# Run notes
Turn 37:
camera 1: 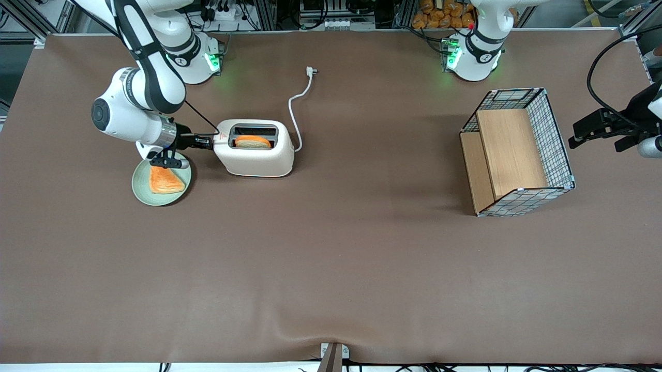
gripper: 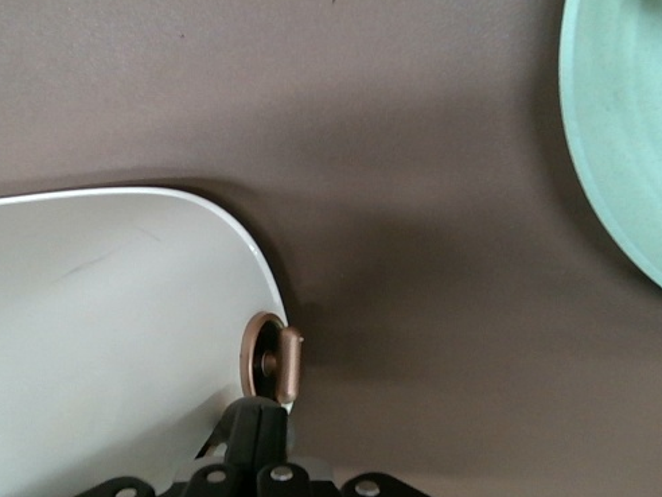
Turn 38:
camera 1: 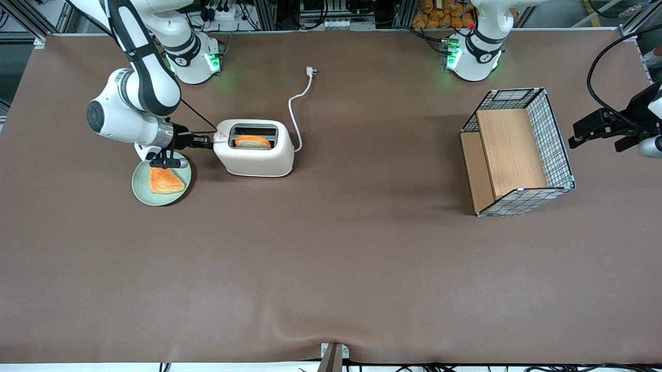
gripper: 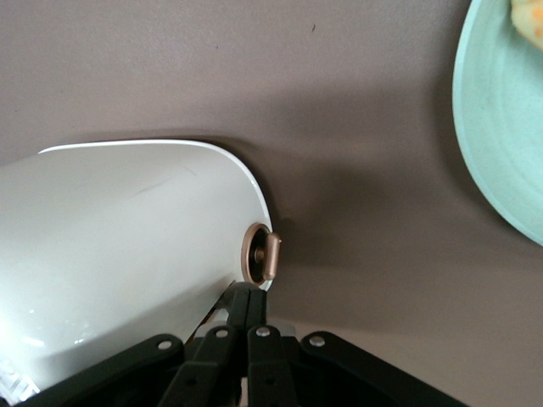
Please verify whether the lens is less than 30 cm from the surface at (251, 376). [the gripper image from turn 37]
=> Yes.
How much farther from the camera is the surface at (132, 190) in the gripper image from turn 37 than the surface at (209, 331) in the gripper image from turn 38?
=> 9.6 cm.
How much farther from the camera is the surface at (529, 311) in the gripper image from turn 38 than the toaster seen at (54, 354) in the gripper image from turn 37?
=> 8.1 cm.
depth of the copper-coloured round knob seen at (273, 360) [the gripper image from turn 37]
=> Approx. 19.8 cm.
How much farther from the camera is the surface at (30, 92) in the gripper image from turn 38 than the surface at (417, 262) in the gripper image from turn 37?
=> 5.7 cm.
